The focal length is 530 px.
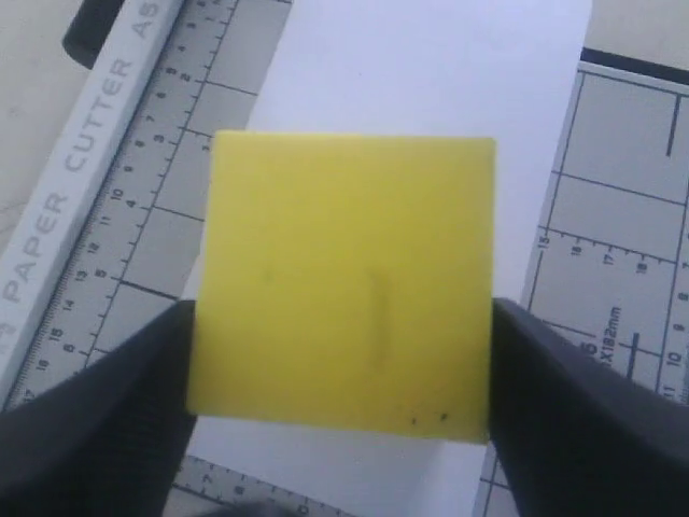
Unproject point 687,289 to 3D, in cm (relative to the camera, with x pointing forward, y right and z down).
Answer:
(16.9, 10.9, 1.7)

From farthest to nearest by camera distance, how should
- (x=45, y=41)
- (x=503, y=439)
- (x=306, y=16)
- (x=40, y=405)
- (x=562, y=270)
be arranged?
(x=45, y=41)
(x=306, y=16)
(x=562, y=270)
(x=503, y=439)
(x=40, y=405)

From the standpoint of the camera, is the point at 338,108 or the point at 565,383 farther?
the point at 338,108

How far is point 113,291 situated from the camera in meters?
0.18

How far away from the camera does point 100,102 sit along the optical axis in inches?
7.55

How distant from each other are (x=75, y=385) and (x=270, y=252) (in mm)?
46

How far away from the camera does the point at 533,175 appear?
0.596 feet

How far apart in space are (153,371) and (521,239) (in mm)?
124

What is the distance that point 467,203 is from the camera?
0.12 m

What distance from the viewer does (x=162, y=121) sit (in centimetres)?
19.8

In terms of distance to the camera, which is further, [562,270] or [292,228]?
[562,270]

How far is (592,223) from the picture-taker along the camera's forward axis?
17.6cm

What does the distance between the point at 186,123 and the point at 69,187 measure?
46mm

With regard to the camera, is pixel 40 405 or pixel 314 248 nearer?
pixel 40 405

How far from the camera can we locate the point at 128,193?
19.1cm

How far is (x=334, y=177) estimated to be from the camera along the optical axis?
0.12m

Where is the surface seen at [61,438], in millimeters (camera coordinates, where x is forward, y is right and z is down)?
(74, -39, 28)

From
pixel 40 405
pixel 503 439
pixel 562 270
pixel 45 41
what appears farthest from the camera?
pixel 45 41

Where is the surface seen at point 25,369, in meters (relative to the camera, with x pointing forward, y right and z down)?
(0.174, -0.103, 0.044)

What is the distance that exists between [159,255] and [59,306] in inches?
1.43

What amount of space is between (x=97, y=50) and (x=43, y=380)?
12.5 cm

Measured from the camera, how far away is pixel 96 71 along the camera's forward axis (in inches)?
7.68
